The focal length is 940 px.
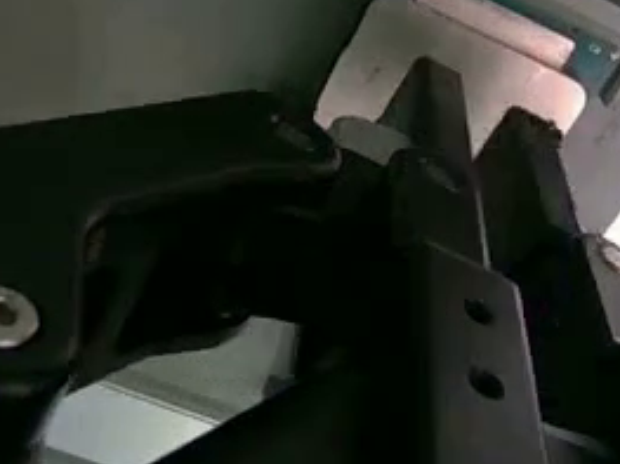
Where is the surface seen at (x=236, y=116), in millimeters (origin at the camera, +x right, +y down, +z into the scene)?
(-9, -15, 119)

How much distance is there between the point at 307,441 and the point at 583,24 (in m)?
0.106

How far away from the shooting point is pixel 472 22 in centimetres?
15.9

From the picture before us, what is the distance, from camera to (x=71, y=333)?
0.076m

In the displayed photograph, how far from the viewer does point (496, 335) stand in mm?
92

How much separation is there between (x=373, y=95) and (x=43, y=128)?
0.076 meters

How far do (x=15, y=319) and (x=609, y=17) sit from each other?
0.118 metres

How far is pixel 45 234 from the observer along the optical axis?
8.4cm

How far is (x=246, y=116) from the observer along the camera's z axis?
0.119 m

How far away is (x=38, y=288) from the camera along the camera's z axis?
78 millimetres

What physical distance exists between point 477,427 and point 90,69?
5.17 inches

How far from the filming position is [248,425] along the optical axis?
0.266ft

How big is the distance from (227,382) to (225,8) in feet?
0.331

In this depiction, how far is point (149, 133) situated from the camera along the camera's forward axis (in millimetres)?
107

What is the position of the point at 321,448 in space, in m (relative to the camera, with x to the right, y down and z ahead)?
(0.001, 0.018, 0.081)

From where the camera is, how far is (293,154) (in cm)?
11.7

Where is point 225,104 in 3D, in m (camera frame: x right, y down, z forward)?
(-0.011, -0.016, 0.120)
